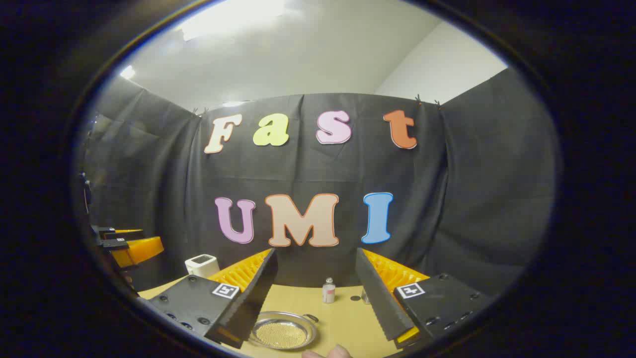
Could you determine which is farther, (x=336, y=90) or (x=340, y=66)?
(x=336, y=90)

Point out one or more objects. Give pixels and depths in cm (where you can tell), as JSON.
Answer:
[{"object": "pot", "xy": [283, 330]}, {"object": "small bottle", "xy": [329, 291], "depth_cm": 57.5}, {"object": "table", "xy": [343, 318]}]

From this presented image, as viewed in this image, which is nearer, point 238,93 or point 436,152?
point 436,152

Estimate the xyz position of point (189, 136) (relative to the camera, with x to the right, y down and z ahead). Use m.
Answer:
(-0.955, -0.387, 0.845)

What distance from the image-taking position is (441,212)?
74.0 centimetres

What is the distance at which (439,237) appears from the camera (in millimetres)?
691

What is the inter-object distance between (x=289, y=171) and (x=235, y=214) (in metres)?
0.414

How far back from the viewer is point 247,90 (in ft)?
6.192

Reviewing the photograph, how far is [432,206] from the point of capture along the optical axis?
75.5 cm

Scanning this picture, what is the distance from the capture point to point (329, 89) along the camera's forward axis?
83.23 inches

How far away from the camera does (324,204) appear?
77.9cm

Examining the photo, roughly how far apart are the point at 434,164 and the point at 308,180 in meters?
0.754

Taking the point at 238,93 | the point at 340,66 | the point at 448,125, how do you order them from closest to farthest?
the point at 448,125, the point at 340,66, the point at 238,93

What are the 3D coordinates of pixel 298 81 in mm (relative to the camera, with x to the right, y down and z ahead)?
(-294, -1674, 1879)

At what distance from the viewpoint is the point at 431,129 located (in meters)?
0.796

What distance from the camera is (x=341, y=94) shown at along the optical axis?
0.856 m

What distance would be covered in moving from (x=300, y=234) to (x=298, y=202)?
7.44 inches

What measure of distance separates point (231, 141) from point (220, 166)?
18.4 cm
